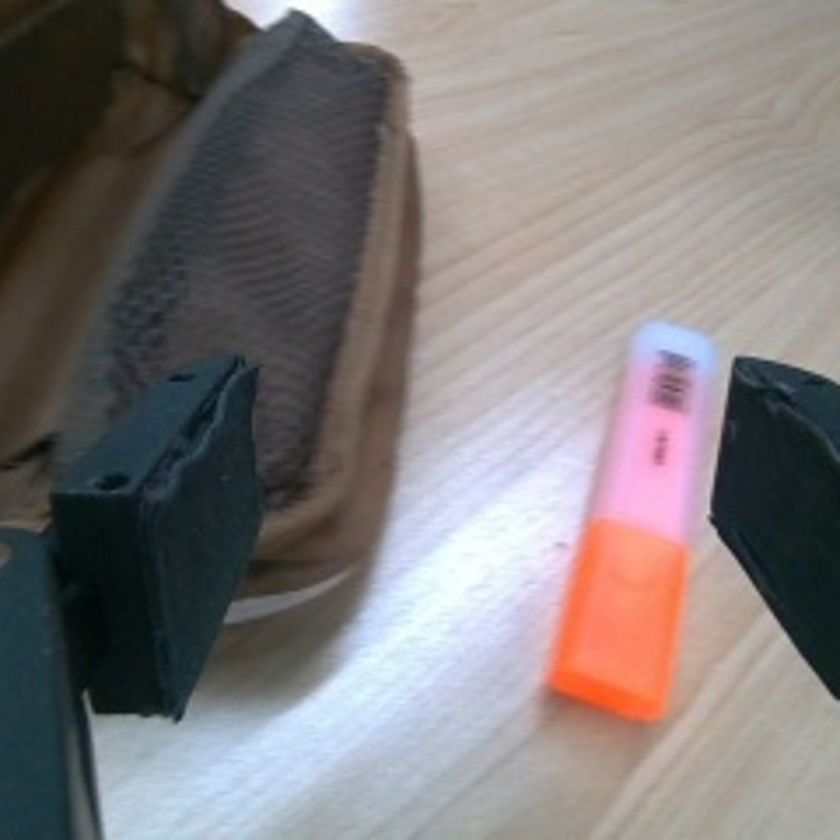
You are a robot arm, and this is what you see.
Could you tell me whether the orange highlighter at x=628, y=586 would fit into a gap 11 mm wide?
No.
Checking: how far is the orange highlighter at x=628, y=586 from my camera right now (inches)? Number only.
6.7
